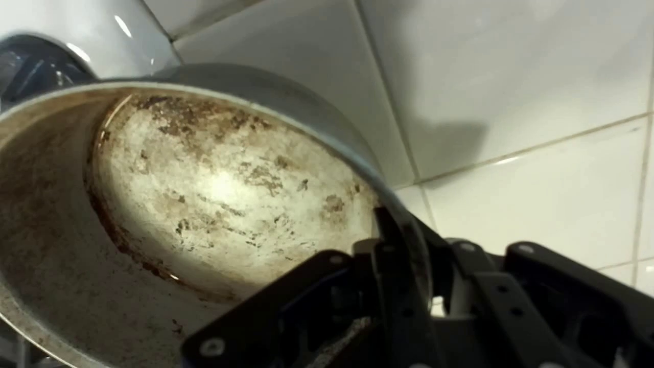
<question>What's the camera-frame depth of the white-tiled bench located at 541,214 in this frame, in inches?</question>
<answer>8.5in</answer>
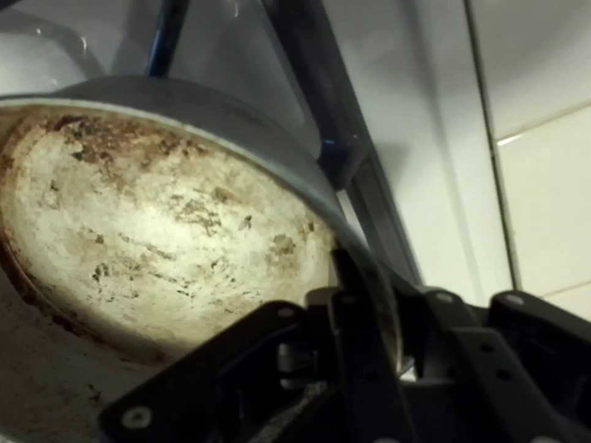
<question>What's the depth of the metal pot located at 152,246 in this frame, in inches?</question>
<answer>7.0in</answer>
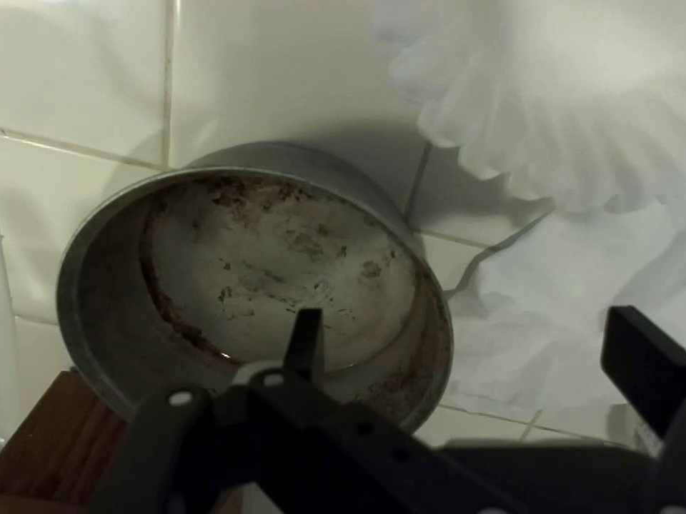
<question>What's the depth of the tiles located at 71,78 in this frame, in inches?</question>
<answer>8.8in</answer>
